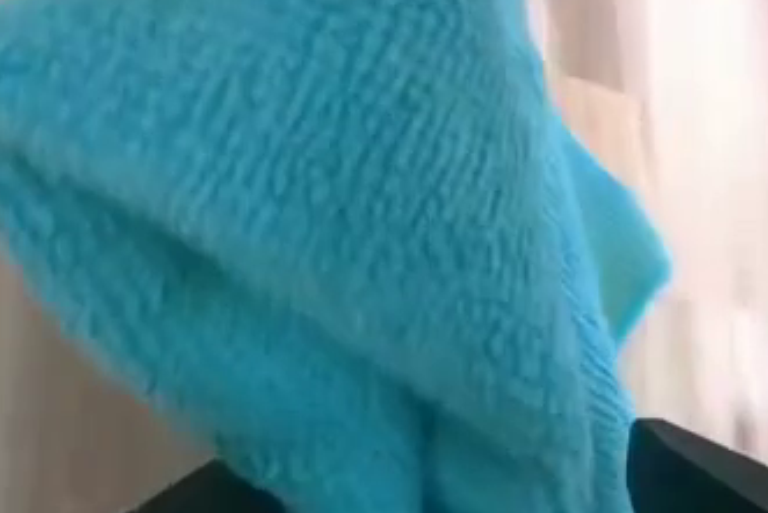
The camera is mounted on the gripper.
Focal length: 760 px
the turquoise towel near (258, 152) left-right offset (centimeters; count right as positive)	-2.2
